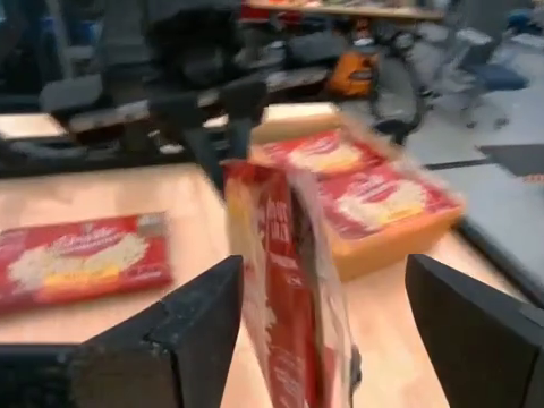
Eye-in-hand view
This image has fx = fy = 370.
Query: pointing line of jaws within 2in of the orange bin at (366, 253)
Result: no
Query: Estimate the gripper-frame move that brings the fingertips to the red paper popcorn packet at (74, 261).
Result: 21.0cm to the left, 11.1cm down, 20.1cm forward
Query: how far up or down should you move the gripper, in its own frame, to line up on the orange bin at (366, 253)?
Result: 11.1cm down
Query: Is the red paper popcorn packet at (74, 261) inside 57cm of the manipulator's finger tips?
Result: yes
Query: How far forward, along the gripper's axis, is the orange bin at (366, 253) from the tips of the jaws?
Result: approx. 21.8cm
